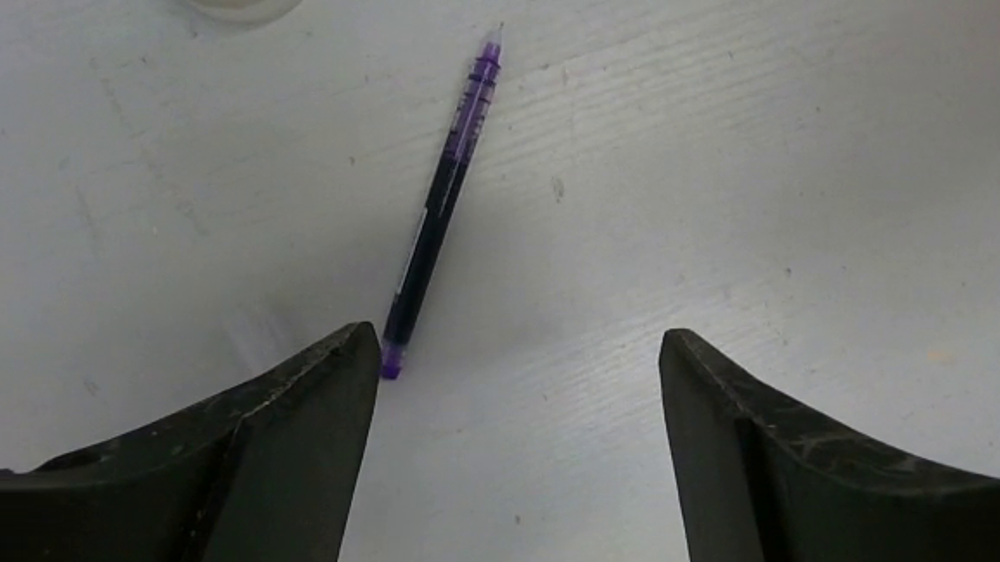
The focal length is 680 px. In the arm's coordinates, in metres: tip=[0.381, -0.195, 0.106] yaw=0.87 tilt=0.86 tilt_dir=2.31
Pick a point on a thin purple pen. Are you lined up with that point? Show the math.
Thin purple pen: pixel (471, 113)
Going straight down, the gripper lands at: (490, 305)
Error right in the image ≈ -0.007 m
Error up in the image ≈ 0.064 m
Image right, in the arm's axes = (cos(yaw), sin(yaw)) = (cos(0.87), sin(0.87)) = (0.645, 0.764)
Image up, in the arm's axes = (-sin(yaw), cos(yaw)) = (-0.764, 0.645)
Move = error right × image right + error up × image up = -0.007 × (0.645, 0.764) + 0.064 × (-0.764, 0.645) = (-0.053, 0.036) m
Goal = tip + move = (0.381, -0.195) + (-0.053, 0.036) = (0.328, -0.159) m
Length of the move = √((-0.053)² + 0.036²) = 0.064 m
Lined up (within 0.02 m)? 0.064 ≥ 0.02, so no
